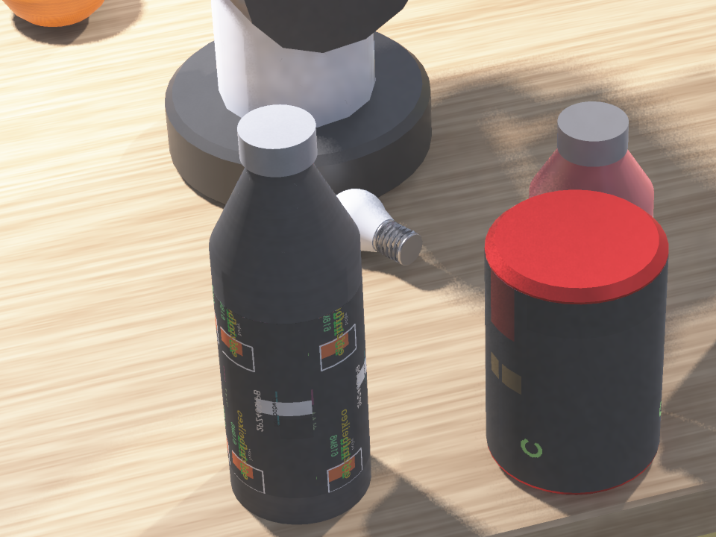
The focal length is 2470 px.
Please determine how far apart the bottle at pixel (290, 328) and the can at pixel (574, 340) are. Tell me briefly.
11.3 cm

At what distance from the camera does the spot at pixel (39, 252) appear? Tell me briefly.
About 118.2 cm.

I want to know how far the bulb at pixel (380, 227) is from the camera. Tell me briefly.
About 115.0 cm from the camera.

Of the spot at pixel (333, 77) and the can at pixel (574, 340), which lies nearer to the camera? Tell me briefly.
That would be the can at pixel (574, 340).

